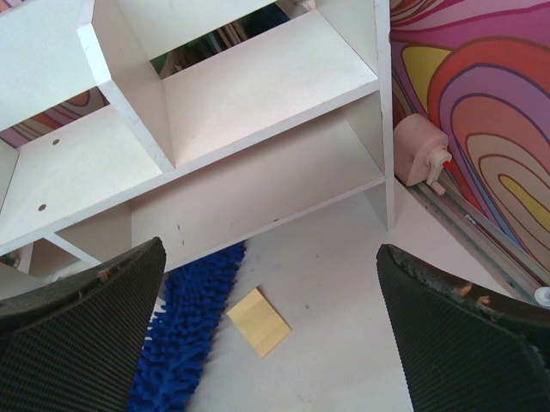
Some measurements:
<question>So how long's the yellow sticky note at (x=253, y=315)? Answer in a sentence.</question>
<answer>At full length, the yellow sticky note at (x=253, y=315) measures close to 2.9 inches.</answer>
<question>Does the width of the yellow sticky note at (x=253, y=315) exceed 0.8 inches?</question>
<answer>yes</answer>
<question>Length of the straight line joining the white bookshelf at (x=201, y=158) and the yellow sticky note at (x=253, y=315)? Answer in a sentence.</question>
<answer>Measured point to point, the white bookshelf at (x=201, y=158) and the yellow sticky note at (x=253, y=315) are 9.9 inches apart.</answer>
